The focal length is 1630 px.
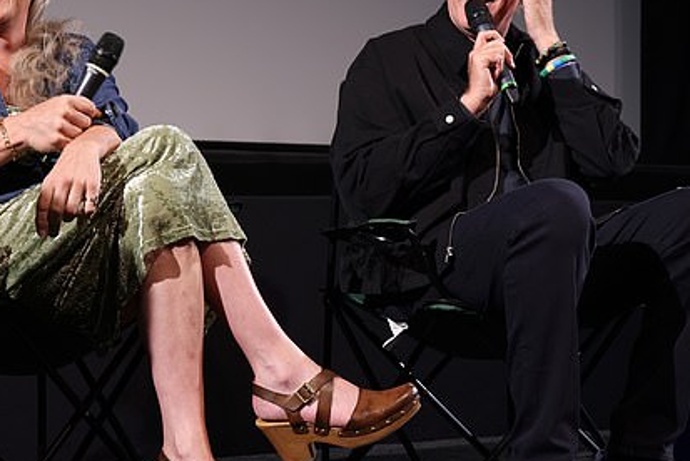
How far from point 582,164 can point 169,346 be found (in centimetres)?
109

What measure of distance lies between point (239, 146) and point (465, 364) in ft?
2.77

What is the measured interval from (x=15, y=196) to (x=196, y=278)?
1.37ft

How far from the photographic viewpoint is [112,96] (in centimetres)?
300

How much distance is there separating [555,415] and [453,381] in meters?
1.62

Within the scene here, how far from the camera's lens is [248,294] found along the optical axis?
2600 mm

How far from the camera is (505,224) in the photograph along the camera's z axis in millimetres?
2830

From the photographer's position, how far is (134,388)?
12.6 ft

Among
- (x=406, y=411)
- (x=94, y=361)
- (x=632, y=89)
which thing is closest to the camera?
(x=406, y=411)

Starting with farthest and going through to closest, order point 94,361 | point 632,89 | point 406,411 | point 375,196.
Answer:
point 632,89 → point 94,361 → point 375,196 → point 406,411

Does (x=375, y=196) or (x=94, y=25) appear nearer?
(x=375, y=196)

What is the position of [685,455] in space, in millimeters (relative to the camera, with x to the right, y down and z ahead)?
(744, 491, 3588)

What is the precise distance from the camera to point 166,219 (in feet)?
8.31

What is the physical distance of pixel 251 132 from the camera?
427cm

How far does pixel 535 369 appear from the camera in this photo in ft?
9.04

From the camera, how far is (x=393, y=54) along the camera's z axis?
10.6 ft

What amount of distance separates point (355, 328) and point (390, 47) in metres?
1.09

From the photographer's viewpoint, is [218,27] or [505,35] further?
[218,27]

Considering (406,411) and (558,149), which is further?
(558,149)

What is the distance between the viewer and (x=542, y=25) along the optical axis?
326cm

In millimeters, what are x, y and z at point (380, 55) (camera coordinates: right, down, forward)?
(70, -347, 3241)

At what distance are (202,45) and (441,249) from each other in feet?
4.66

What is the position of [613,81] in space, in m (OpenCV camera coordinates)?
(0.82, -0.45, 4.97)
